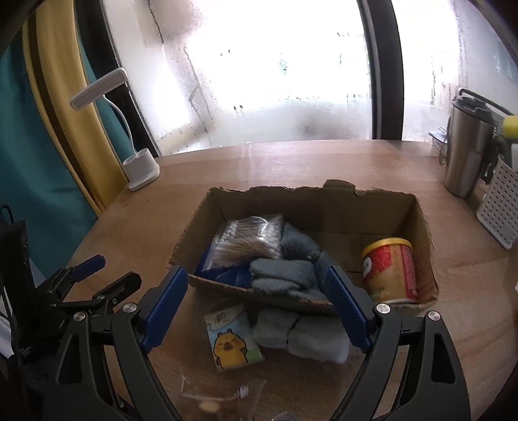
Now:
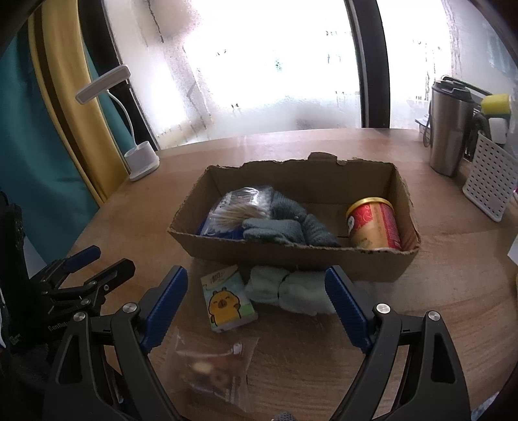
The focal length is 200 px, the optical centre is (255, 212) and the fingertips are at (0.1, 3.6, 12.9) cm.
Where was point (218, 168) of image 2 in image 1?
[222, 191]
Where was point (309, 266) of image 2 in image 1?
[321, 312]
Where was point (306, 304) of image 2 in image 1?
[315, 352]
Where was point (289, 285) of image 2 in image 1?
[299, 333]
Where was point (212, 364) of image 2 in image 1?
[219, 404]
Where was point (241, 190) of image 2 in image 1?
[248, 220]
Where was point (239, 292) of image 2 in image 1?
[246, 336]
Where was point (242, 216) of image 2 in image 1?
[249, 250]
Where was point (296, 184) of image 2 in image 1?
[307, 212]
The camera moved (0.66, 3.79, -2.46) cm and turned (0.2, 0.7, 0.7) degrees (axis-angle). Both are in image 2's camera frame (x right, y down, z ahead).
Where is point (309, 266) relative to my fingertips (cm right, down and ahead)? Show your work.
In image 1: (321, 312)
Lens distortion: too large to triangulate
Depth ~ 18.1 cm
Right of the camera ~ 5.2 cm
Down from the camera ~ 5.2 cm
From the fingertips = (right, down, depth) - fingertips = (5.2, 5.2, 18.1) - (0.1, 3.6, 12.9) = (5.1, 1.6, 5.2) cm
Would closing now pinch that exact spot? no
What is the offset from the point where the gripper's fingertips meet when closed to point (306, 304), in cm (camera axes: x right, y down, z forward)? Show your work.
In image 1: (315, 352)
Lens distortion: too large to triangulate
Depth ~ 15.4 cm
Right of the camera ~ 4.3 cm
Down from the camera ~ 7.8 cm
From the fingertips = (right, down, depth) - fingertips = (4.3, 7.8, 15.4) - (0.1, 3.6, 12.9) = (4.2, 4.2, 2.5) cm
Would closing now pinch that exact spot? no
